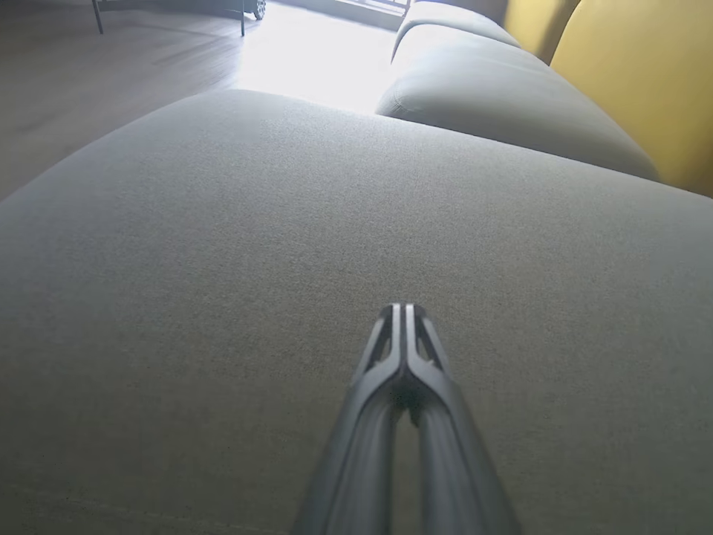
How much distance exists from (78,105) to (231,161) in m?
1.164

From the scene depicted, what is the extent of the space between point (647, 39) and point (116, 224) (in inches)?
43.45

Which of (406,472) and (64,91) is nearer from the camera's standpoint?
(406,472)

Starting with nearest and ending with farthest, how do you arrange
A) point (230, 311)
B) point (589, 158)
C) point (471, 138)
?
point (230, 311) < point (471, 138) < point (589, 158)

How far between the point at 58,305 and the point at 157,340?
6.3 cm

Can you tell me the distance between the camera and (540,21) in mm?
1384

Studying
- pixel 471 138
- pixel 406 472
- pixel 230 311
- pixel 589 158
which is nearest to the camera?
pixel 406 472

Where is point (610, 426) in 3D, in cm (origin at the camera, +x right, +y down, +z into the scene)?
(14.3, 9.0, 18.8)

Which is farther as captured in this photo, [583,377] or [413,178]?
[413,178]

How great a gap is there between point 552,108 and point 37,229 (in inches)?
31.16

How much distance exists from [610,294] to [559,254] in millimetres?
47

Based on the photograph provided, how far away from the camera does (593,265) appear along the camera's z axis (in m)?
0.265

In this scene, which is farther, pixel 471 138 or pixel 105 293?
pixel 471 138

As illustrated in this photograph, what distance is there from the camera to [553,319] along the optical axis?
22.6 centimetres

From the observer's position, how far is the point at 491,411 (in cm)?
18.8

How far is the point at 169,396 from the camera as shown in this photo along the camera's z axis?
178mm

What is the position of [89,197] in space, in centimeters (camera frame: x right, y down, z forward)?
(-19.3, -5.1, 27.8)

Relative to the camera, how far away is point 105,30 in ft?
5.535

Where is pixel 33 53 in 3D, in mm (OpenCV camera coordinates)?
(-1206, -798, 1386)

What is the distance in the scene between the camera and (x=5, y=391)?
0.593 feet

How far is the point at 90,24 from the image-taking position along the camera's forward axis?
1.705 metres

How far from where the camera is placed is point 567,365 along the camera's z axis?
206 millimetres

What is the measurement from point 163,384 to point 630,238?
0.370 meters
